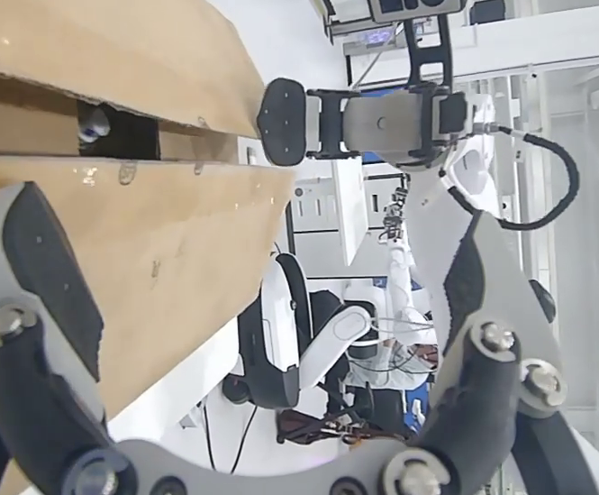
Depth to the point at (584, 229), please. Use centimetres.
That's 622.3 centimetres.
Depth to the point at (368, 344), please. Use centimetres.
I'd say 217.0 centimetres.
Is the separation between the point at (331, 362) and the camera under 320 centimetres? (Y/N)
Y.
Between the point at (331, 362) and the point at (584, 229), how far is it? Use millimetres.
I'd say 5651 millimetres.
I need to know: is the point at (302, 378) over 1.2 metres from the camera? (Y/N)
Y.
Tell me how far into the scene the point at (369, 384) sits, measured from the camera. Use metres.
Maybe 2.630 metres.
